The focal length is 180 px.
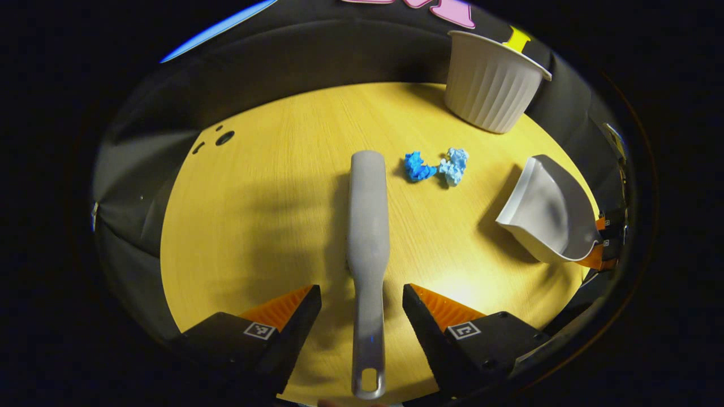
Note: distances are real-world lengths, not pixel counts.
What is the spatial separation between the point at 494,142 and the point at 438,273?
306mm

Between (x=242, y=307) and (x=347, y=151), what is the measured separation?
26.0cm

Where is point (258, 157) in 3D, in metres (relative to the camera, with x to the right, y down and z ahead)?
(-0.154, -0.085, 0.234)

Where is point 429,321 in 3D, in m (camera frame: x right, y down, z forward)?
(0.041, 0.076, 0.080)

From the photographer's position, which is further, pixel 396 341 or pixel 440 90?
pixel 440 90

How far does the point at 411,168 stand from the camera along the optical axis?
0.205m

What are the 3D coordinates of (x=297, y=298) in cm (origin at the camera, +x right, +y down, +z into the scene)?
(-4.4, 7.3, 10.7)

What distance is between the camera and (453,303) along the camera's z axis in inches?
3.69

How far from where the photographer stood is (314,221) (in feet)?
0.617

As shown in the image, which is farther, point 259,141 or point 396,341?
point 259,141

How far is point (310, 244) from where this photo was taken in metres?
0.176

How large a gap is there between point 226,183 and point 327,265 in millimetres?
201

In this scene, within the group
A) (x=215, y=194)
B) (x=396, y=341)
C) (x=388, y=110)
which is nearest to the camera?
(x=396, y=341)

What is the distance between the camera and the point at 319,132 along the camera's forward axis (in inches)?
10.08

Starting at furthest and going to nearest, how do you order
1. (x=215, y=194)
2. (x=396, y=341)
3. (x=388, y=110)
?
1. (x=388, y=110)
2. (x=215, y=194)
3. (x=396, y=341)

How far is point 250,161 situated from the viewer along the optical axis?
231 mm

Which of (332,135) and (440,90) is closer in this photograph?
(332,135)

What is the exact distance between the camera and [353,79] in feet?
1.067

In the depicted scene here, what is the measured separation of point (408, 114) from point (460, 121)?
0.117 m

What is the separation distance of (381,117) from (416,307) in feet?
1.015

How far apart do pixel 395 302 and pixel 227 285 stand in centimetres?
18.9

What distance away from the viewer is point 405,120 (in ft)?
0.909

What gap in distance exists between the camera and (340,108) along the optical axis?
11.46 inches
